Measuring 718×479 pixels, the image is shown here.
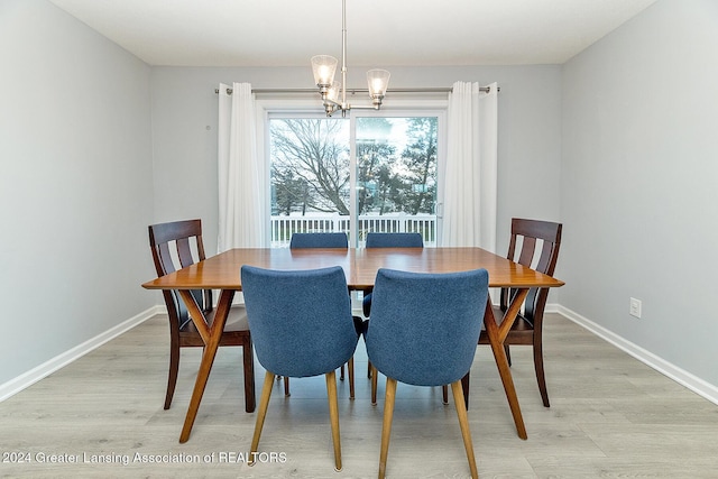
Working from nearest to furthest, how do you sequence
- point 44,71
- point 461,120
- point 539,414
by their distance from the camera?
point 539,414
point 44,71
point 461,120

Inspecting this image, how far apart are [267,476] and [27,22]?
9.68 feet

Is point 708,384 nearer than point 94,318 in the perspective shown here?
Yes

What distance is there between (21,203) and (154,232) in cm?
106

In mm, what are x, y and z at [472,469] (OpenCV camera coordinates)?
(440, 888, 1480)

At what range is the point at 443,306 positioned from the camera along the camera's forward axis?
1.37 metres

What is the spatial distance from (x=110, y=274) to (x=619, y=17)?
4.37 meters

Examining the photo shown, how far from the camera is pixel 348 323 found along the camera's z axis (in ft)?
5.19

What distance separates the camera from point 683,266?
2.34 meters

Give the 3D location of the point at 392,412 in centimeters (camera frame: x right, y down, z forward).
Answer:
(13, 68, 152)

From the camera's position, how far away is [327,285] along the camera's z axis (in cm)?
143

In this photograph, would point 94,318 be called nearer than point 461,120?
Yes

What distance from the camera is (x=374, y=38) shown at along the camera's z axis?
10.2 ft

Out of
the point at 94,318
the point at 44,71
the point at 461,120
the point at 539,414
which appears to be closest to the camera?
the point at 539,414

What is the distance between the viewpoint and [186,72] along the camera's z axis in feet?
12.2

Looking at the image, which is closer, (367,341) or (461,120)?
(367,341)

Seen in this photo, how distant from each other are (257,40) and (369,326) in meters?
2.71

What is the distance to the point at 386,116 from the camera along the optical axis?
3.83 meters

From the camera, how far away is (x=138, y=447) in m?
1.72

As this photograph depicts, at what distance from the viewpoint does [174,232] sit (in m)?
2.18

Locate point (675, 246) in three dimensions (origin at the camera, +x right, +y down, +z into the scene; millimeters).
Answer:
(1973, 42, 2387)

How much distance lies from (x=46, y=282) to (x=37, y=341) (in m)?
0.37

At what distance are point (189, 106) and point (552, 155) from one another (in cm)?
358
